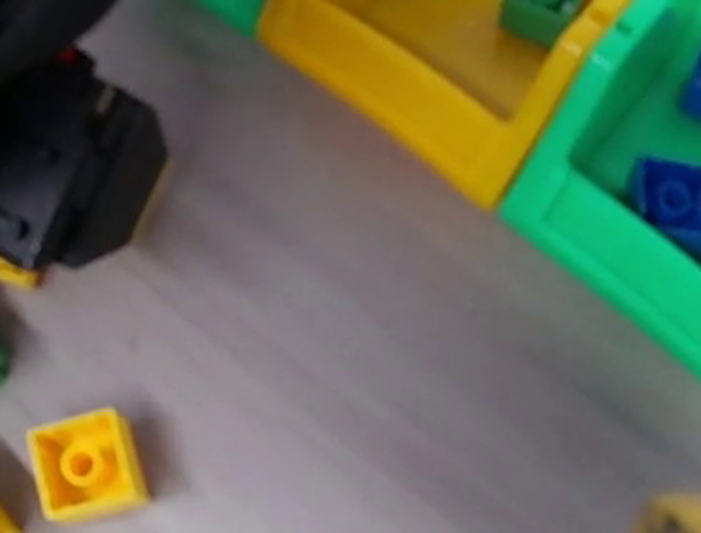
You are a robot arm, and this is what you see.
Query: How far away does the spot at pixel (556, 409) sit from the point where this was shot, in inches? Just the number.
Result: 10.8
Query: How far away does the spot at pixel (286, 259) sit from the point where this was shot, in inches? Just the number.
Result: 11.8
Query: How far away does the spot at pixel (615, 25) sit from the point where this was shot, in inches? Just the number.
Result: 9.7
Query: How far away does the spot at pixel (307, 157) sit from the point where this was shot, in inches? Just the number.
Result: 12.6
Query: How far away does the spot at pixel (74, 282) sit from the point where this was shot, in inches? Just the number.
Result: 11.7
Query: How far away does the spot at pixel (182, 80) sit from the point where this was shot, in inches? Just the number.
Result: 13.3
